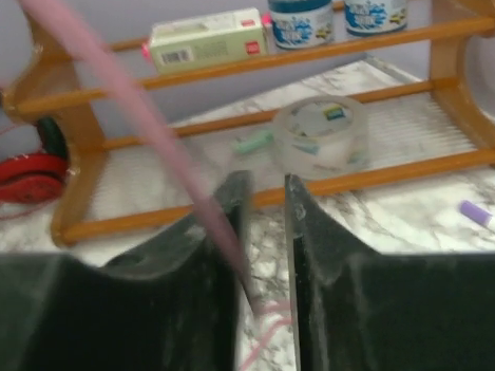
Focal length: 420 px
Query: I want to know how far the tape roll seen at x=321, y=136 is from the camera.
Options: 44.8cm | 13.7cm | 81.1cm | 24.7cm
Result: 44.8cm
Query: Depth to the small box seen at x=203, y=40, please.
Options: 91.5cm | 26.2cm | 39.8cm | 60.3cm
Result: 39.8cm
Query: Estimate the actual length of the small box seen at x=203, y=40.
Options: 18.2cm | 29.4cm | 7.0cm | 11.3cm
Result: 11.3cm
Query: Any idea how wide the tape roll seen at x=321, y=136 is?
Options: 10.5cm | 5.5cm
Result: 10.5cm
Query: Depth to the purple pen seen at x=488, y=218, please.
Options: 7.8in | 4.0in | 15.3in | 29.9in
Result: 15.3in
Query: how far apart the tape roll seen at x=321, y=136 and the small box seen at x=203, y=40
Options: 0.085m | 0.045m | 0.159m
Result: 0.159m
